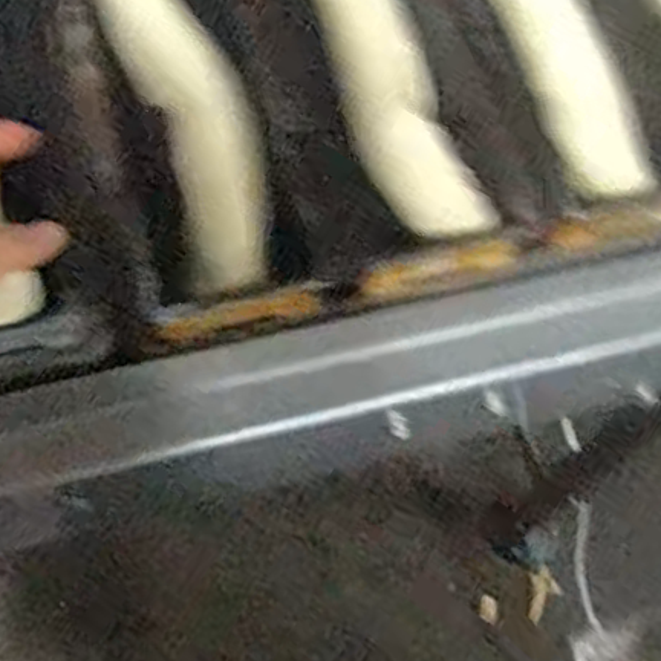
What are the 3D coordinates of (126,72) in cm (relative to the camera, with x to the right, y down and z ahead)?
(-12.4, -15.6, 52.9)

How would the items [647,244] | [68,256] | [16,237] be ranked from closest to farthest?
[16,237]
[68,256]
[647,244]

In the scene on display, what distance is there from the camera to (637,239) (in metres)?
0.516

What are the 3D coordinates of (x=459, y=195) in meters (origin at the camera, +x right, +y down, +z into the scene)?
(0.070, -0.076, 0.498)

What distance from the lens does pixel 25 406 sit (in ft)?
1.628

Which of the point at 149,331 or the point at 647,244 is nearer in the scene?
the point at 149,331

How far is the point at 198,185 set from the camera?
50.2 cm

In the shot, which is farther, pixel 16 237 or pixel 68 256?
pixel 68 256

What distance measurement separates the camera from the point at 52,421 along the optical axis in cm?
50.2

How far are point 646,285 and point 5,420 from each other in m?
0.367

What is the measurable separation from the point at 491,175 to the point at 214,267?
17.1 centimetres

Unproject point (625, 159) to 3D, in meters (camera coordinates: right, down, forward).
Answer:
(0.169, -0.100, 0.525)

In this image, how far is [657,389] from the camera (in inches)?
25.01

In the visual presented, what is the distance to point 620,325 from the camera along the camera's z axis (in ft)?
1.791

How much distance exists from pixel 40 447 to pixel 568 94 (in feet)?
1.194

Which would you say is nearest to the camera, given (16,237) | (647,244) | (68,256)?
(16,237)

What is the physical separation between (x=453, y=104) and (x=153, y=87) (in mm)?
179

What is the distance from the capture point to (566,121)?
526mm

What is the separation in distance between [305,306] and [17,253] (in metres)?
0.155

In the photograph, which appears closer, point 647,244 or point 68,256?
point 68,256

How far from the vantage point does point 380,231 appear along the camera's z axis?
0.509m

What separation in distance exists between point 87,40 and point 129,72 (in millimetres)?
37

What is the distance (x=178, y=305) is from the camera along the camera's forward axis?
17.92 inches
